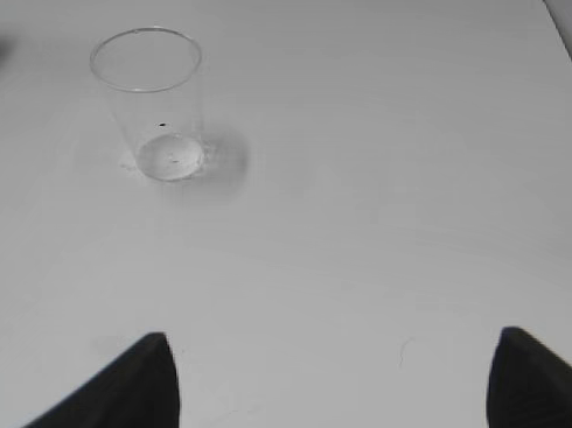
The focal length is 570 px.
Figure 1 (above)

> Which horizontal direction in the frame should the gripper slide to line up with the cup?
left
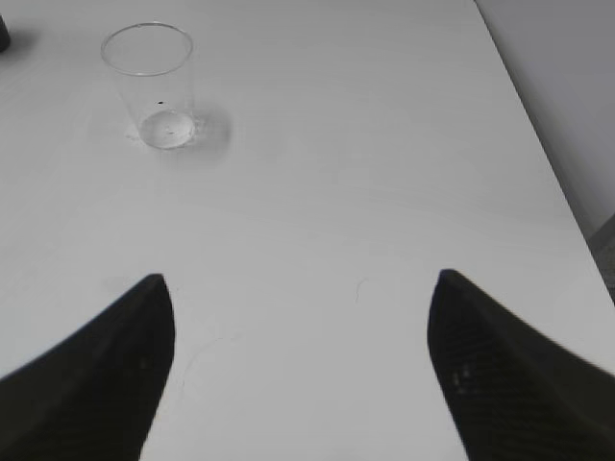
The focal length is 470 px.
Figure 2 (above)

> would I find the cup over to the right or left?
left
